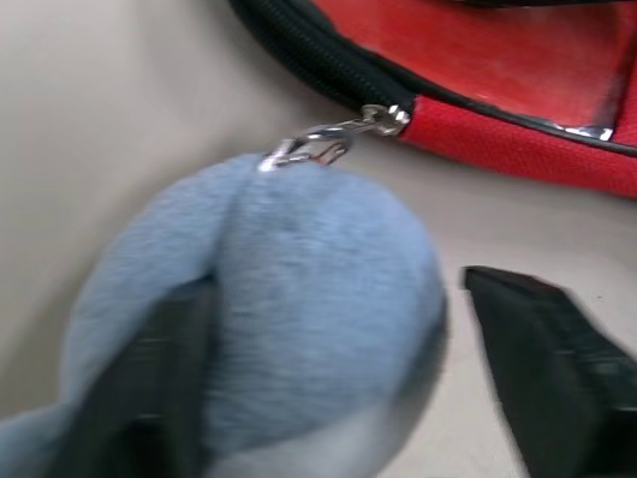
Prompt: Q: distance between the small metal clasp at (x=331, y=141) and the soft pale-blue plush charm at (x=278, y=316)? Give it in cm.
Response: Straight line: 6 cm.

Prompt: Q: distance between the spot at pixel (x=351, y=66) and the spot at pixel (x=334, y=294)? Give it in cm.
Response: Straight line: 7 cm.

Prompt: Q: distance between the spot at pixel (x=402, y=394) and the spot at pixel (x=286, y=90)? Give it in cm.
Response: Straight line: 10 cm.

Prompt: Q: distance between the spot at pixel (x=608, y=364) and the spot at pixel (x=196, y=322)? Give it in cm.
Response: Straight line: 6 cm.

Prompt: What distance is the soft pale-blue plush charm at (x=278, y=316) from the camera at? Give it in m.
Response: Maybe 0.08 m.

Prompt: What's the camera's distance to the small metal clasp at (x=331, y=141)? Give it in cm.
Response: Approximately 13 cm.

